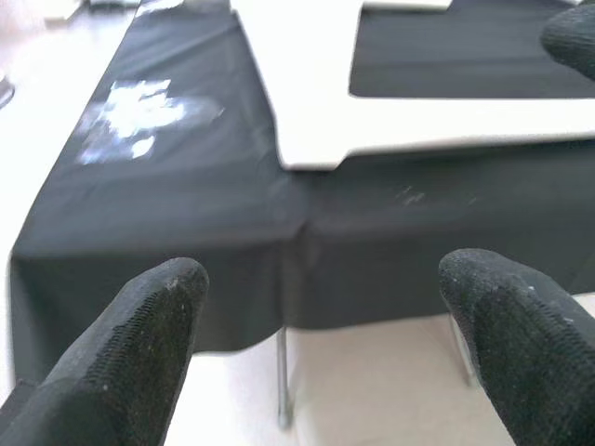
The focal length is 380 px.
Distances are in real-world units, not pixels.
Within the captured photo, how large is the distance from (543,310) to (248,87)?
372 millimetres

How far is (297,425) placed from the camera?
0.818 meters

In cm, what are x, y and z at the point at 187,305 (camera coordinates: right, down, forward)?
(-2.6, 1.9, 8.6)

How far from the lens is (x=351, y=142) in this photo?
286 millimetres

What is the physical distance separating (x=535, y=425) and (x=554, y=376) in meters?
0.011

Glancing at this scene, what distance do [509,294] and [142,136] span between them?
0.318 m

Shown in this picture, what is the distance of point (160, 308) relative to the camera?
0.249 feet

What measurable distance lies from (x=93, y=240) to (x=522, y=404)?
0.244 metres

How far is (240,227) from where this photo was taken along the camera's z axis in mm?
258

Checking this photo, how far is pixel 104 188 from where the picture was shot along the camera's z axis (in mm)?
273

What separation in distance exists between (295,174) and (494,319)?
22.6 cm

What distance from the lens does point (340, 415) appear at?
83.3 centimetres

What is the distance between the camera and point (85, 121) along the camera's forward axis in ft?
1.111

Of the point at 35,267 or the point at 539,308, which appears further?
the point at 35,267

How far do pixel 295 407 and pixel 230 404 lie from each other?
0.145 metres

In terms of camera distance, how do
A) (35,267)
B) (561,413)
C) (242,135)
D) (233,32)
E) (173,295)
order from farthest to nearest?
(233,32) → (242,135) → (35,267) → (173,295) → (561,413)

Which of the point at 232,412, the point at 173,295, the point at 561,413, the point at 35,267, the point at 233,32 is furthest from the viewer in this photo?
the point at 232,412

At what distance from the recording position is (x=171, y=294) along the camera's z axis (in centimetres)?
8.1

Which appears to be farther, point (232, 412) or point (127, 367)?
point (232, 412)

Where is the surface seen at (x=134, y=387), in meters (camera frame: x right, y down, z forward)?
(-0.028, 0.028, 0.064)

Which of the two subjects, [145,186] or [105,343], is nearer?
[105,343]

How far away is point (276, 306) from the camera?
304 millimetres

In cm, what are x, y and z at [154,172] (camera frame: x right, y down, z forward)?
(-11.1, -3.9, 28.8)
